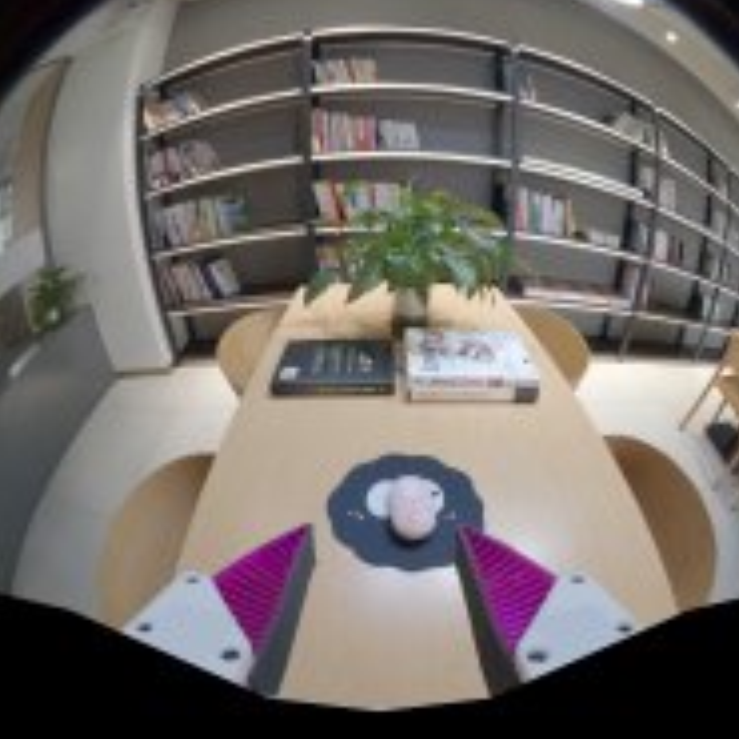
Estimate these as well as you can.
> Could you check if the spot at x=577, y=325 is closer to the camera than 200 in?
yes
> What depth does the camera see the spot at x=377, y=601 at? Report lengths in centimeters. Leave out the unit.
34.5
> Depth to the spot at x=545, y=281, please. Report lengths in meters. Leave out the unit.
2.147
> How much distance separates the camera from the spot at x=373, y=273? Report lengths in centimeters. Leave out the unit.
70.5
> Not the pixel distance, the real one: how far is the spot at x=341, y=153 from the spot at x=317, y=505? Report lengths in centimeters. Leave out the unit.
175.0
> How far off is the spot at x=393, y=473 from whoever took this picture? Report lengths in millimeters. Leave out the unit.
513
